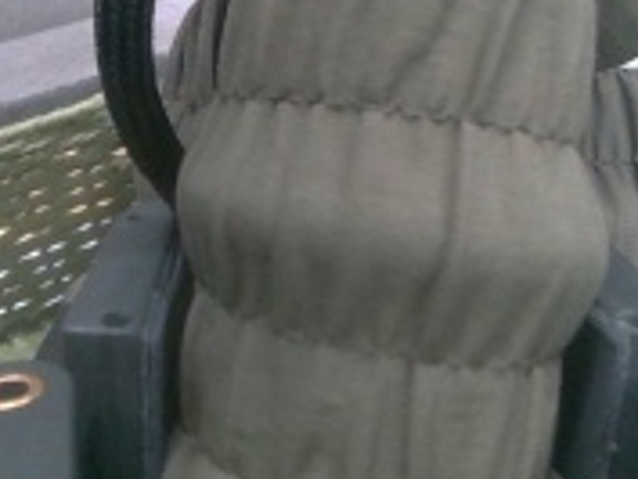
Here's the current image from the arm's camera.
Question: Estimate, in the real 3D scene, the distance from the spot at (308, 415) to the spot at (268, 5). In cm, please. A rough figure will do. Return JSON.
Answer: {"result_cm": 4}

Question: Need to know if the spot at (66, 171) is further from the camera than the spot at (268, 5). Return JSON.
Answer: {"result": true}

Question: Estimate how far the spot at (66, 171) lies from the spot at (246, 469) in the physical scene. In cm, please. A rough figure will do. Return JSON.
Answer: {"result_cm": 29}

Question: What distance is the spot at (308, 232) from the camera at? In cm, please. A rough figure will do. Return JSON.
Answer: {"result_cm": 7}

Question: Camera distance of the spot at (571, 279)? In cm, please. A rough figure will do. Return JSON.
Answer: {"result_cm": 7}

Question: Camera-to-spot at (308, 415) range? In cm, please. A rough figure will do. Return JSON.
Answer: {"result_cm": 7}

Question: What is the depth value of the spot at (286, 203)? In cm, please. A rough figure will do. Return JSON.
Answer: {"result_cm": 7}

